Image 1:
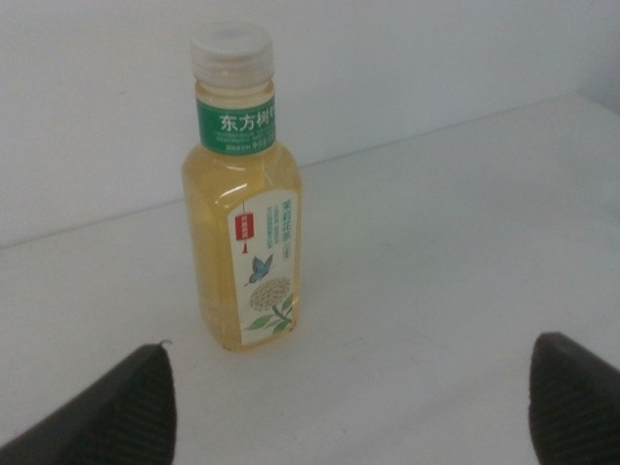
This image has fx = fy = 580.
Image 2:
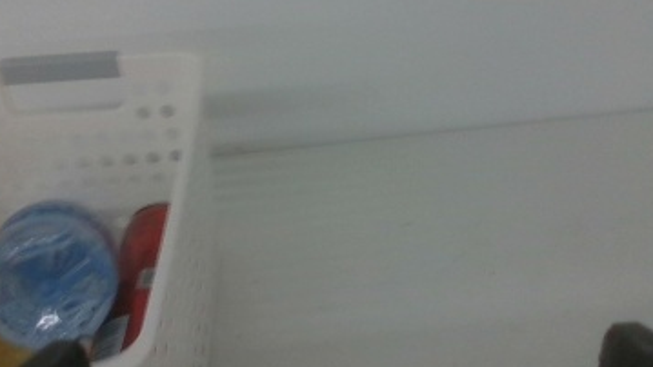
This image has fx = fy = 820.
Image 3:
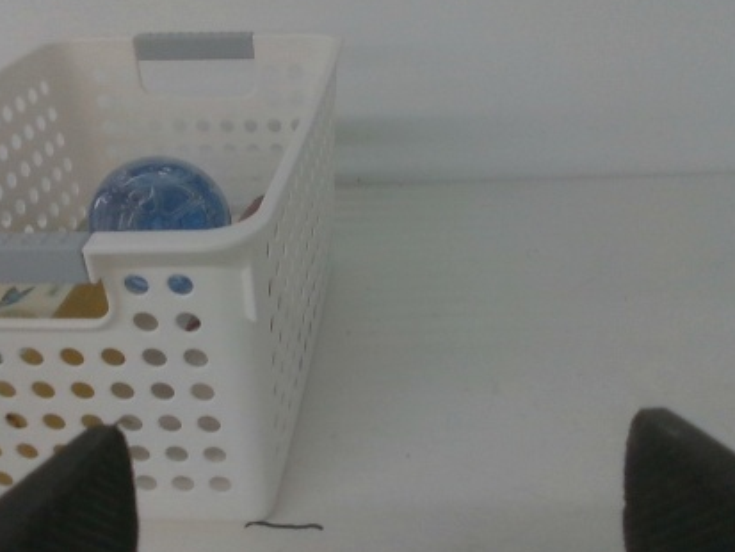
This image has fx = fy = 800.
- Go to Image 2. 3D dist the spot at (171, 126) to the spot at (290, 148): 16cm
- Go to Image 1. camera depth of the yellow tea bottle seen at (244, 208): 32cm
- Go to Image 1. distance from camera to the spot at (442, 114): 64cm
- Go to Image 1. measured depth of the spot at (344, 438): 35cm
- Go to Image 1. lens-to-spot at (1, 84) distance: 41cm
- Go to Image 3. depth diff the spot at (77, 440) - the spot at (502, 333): -34cm
